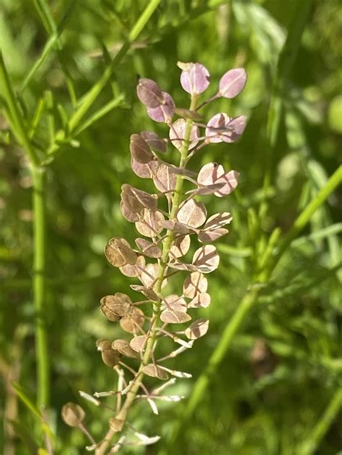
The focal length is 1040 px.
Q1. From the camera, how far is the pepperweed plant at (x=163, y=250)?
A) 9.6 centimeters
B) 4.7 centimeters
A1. A) 9.6 centimeters

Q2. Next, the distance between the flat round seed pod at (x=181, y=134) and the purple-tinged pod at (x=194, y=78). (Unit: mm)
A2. 6 millimeters

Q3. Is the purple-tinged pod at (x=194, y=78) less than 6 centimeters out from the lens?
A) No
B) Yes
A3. A) No

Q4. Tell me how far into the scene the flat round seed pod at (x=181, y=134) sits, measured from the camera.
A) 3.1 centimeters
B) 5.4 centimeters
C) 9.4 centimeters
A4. C) 9.4 centimeters

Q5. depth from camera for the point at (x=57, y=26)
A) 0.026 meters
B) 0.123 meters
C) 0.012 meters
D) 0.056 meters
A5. B) 0.123 meters

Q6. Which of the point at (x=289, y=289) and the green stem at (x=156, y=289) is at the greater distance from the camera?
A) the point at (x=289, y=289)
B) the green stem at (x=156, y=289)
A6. A) the point at (x=289, y=289)

